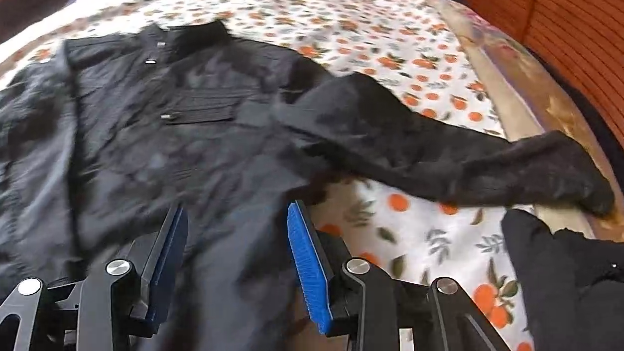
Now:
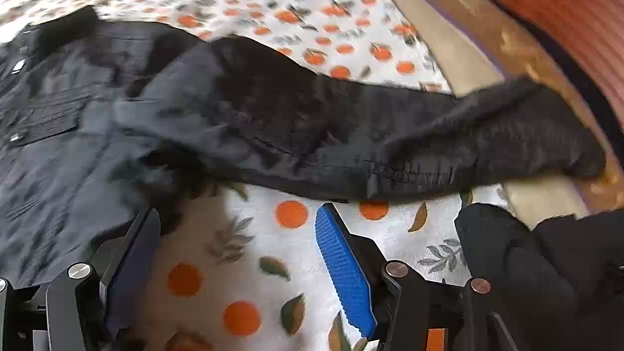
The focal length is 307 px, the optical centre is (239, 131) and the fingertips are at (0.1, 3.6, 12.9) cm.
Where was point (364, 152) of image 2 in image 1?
[447, 167]
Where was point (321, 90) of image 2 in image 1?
[418, 123]
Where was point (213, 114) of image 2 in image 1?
[355, 126]
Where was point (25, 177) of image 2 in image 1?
[185, 148]
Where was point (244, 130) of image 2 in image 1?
[377, 140]
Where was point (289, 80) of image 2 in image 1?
[399, 112]
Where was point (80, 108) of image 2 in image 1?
[234, 104]
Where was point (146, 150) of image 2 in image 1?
[307, 143]
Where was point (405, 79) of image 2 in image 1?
[474, 125]
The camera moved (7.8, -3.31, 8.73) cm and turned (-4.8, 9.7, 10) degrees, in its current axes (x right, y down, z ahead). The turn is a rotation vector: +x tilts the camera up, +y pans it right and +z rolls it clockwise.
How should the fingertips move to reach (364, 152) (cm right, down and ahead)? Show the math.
Match in image 1: (447, 167)
Lens distortion: large, but it mostly cancels out here
Corrected for the turn = (447, 167) rotated by (4.8, -9.7, -10) degrees = (379, 110)
Disparity in y = 110 - 152 = -42 px
Pixels from centre = 110 - 131 = -21 px
Depth = (focal length · move down - pixels from centre · move ahead) / disparity = (307 · (-3.31) - (-21) · 8.73) / (-42) = (-1016.17 - (-183.33)) / (-42) = -832.84 / (-42) = 19.8 cm
Right of the camera ≈ 8.6 cm
Down from the camera ≈ 1.4 cm
From the fingertips = (right, down, depth) - fingertips = (8.6, 1.4, 19.8) - (0.1, 3.6, 12.9) = (8.5, -2.2, 6.9) cm
If I closed now, would that point be between the fingertips? no
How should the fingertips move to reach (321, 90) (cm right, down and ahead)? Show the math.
Match in image 1: (418, 123)
Lens distortion: too large to triangulate
Depth ≈ 25.7 cm
Right of the camera ≈ 7.1 cm
Down from the camera ≈ -3.5 cm
From the fingertips = (right, down, depth) - fingertips = (7.1, -3.5, 25.7) - (0.1, 3.6, 12.9) = (7.0, -7.1, 12.8) cm
If I closed now, would that point be between the fingertips? no
